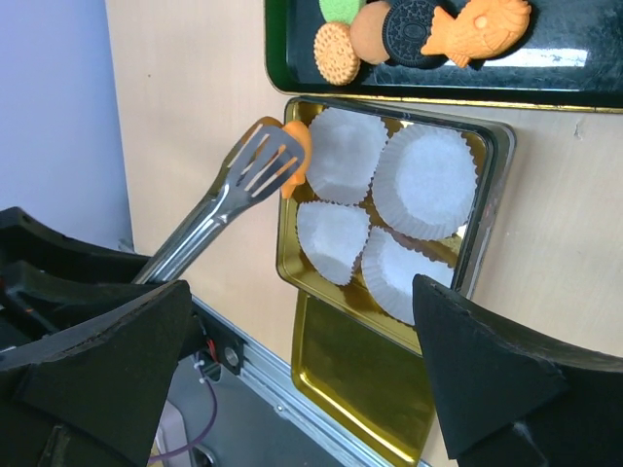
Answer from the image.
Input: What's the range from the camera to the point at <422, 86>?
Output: Looks like 0.284 metres.
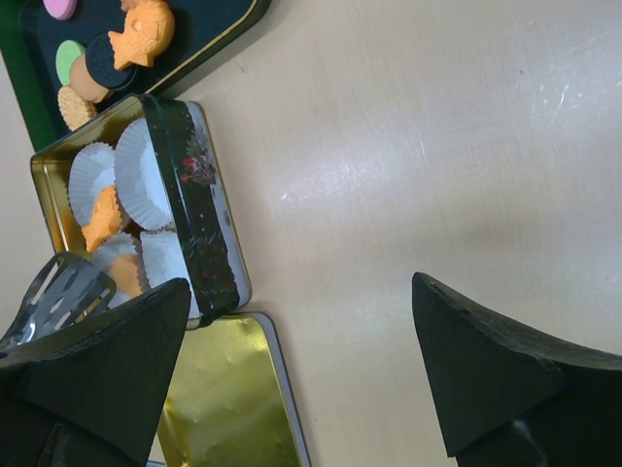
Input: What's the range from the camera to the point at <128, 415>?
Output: Looks like 0.101 metres.
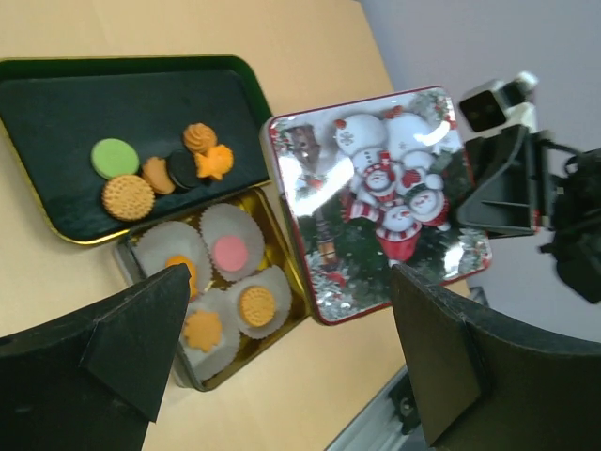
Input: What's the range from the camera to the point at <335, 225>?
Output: Looks like 0.283 metres.
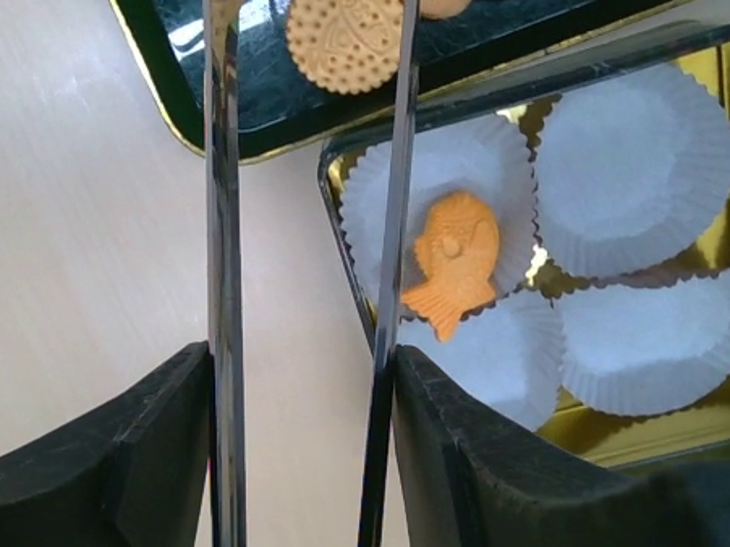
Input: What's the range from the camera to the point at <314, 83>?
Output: Looks like 0.264 metres.
